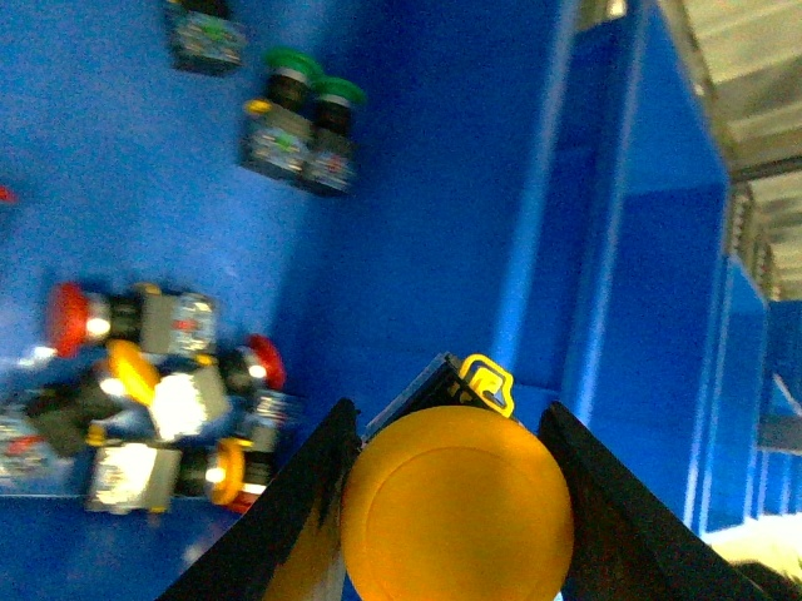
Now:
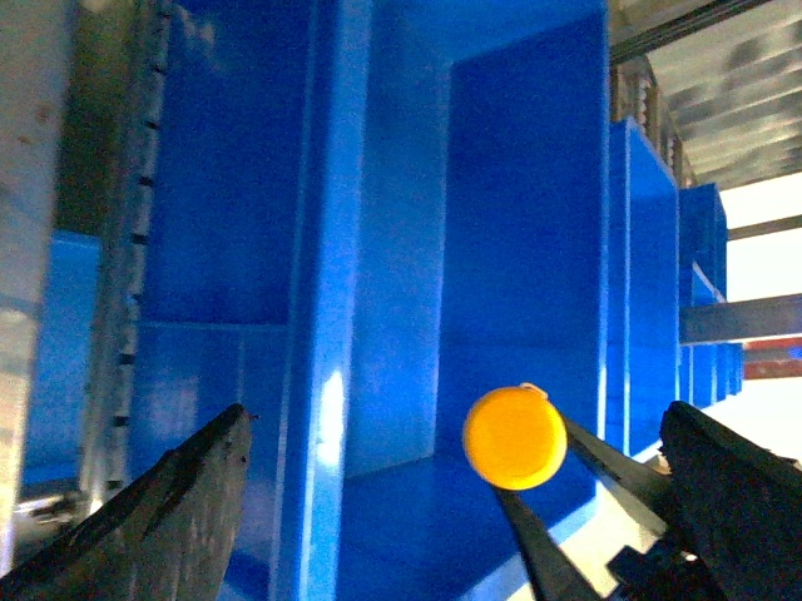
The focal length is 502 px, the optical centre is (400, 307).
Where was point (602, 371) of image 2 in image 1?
[694, 458]
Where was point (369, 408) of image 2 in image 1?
hidden
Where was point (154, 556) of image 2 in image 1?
on the gripper
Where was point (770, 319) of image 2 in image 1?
out of view
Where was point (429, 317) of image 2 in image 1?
hidden
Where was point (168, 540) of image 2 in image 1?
on the gripper
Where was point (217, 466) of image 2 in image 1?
on the gripper
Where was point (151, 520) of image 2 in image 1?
on the gripper
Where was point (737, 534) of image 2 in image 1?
on the gripper
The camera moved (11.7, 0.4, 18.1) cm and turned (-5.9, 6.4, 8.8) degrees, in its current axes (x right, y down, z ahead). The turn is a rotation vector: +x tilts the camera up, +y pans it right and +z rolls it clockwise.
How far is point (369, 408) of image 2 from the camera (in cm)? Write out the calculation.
Same point in image 1: hidden, so can't triangulate
Depth ≈ 46.5 cm
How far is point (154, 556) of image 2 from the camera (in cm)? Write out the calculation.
Same point in image 1: it moves with the camera, so can't triangulate
Depth ≈ 6.6 cm
